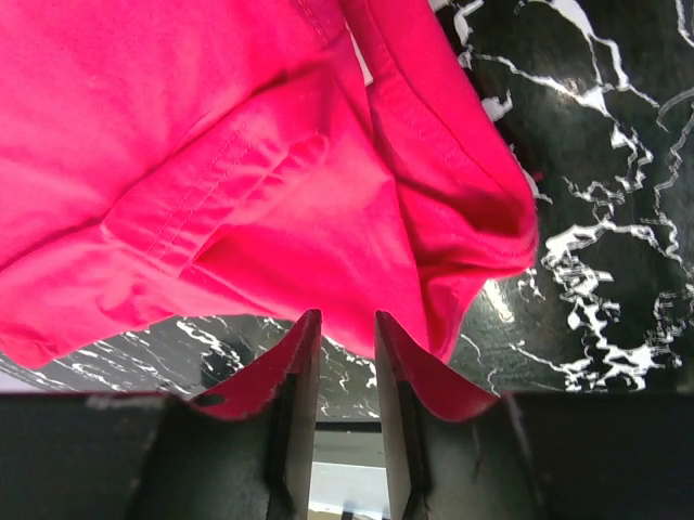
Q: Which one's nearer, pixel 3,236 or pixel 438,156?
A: pixel 438,156
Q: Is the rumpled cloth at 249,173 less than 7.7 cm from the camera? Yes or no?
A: No
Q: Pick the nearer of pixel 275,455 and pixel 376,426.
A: pixel 275,455
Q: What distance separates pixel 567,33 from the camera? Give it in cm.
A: 13.2
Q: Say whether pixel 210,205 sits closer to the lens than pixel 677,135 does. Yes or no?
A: No
